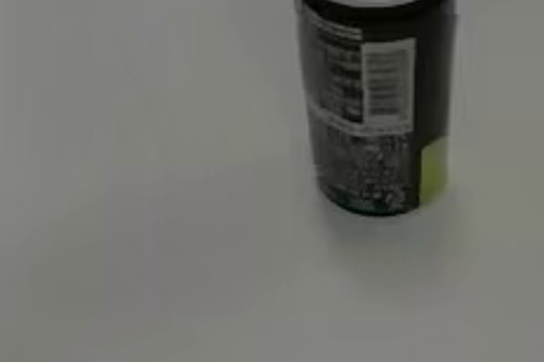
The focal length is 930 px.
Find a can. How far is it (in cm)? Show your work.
Location: (375, 3)
Opposite edges: (302, 57), (450, 57)
Apparent size = 450 − 302 = 148 px
Real size ≈ 4.7 cm
Depth = focal length × real size ÷ apparent size = 930 × 4.7 ÷ 148 = 29.5 cm
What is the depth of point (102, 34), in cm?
40.6
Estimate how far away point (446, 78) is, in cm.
30.8
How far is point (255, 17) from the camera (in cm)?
41.2
